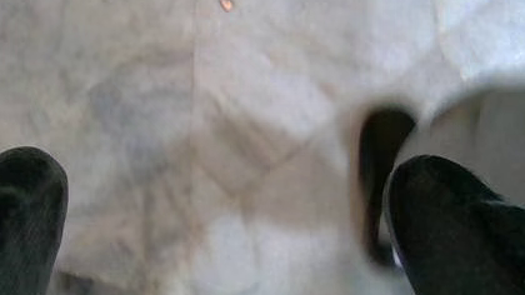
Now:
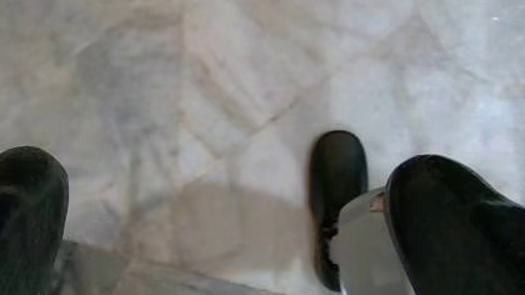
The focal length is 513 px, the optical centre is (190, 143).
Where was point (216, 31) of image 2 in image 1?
[228, 67]
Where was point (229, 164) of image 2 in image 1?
[243, 202]
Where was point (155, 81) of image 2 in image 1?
[167, 119]
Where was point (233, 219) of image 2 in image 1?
[248, 258]
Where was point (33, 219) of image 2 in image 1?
on the gripper
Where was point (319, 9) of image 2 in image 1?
[334, 43]
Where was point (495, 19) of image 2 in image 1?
[520, 52]
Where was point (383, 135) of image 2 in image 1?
hidden
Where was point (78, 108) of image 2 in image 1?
[89, 145]
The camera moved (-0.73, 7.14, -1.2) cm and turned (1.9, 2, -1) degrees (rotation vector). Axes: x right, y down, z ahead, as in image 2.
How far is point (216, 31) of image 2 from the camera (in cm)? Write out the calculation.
Same point in image 1: (228, 67)
Lens distortion: small
With the camera's turn undone = (228, 67) rotated by (-1.9, -2, 1) degrees = (211, 85)
Shift in y = 85 - 31 = 54 px
Pixels from centre = 85 - 143 = -58 px
Depth = (focal length · move down - pixels from centre · move ahead) / shift = (513 · 7.14 - (-58) · (-1.2)) / 54 = (3662.82 - 69.6) / 54 = 3593.22 / 54 = 66.5 cm
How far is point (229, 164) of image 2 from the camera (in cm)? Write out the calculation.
Same point in image 1: (243, 202)
Lens distortion: small
With the camera's turn undone = (243, 202) rotated by (-1.9, -2, 1) degrees = (224, 220)
Shift in y = 220 - 164 = 56 px
Pixels from centre = 220 - 143 = 77 px
Depth = (focal length · move down - pixels from centre · move ahead) / shift = (513 · 7.14 - 77 · (-1.2)) / 56 = (3662.82 - (-92.4)) / 56 = 3755.22 / 56 = 67.1 cm
